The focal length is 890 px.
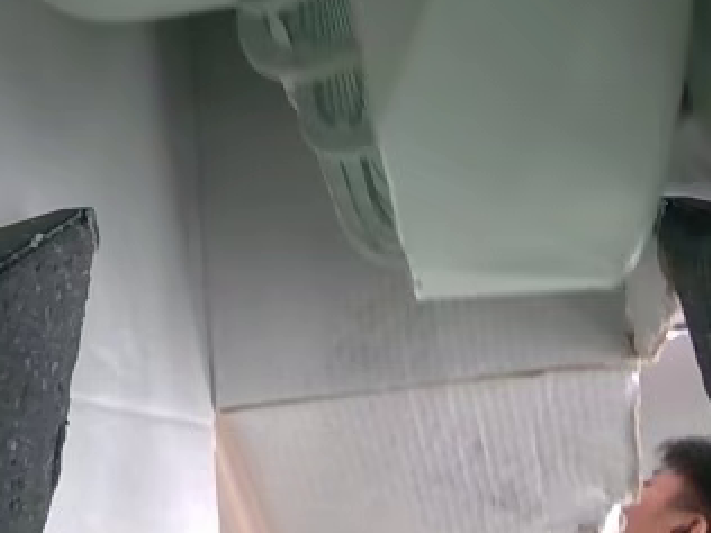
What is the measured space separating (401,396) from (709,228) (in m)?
0.089

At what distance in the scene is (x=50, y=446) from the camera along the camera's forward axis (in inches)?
3.37

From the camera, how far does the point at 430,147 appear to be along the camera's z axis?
0.248ft

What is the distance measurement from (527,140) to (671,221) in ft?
0.089

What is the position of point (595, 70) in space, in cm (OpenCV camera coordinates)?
(1.8, -1.5, 6.8)

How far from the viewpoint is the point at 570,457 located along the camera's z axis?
17.8 cm

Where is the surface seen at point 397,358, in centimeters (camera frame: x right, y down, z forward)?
(0.7, 1.7, 16.9)

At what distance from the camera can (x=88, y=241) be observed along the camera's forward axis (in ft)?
0.332

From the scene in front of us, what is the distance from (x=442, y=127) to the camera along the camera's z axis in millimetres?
74

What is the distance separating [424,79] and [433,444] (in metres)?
0.120

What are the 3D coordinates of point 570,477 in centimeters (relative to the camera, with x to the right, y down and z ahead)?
(4.2, 4.2, 18.2)

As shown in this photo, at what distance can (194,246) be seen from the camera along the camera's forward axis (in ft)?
0.577

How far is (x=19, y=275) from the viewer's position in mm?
80

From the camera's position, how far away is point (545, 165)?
77 millimetres

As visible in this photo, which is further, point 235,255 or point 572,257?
point 235,255

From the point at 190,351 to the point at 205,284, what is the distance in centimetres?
1.7

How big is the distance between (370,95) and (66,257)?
4.0cm

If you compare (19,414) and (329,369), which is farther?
(329,369)

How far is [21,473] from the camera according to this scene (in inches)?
3.05

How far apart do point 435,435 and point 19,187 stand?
0.323 ft
